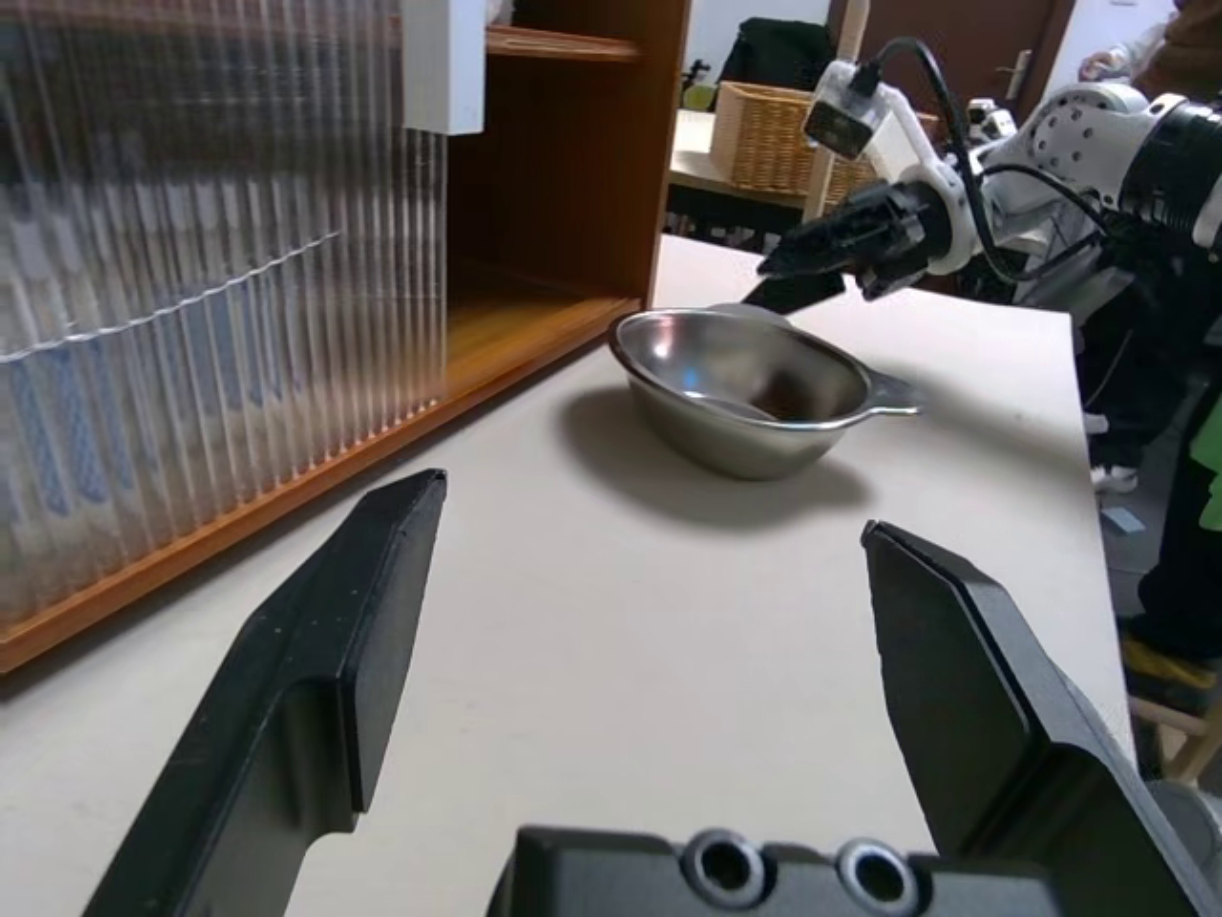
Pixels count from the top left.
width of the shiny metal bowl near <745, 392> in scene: 121 millimeters
